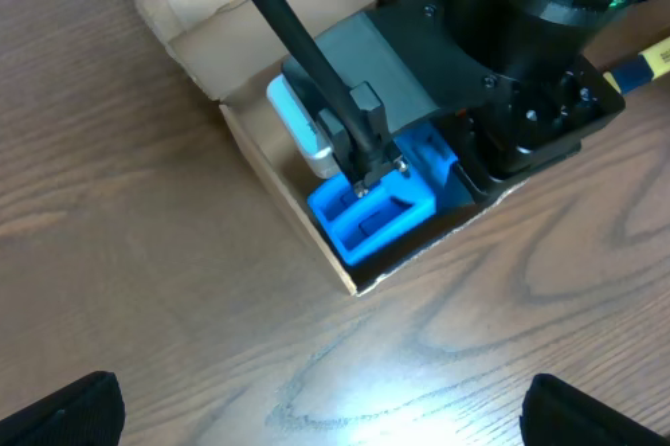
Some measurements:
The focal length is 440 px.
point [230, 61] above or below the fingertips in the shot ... above
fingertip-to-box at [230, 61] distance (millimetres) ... 223
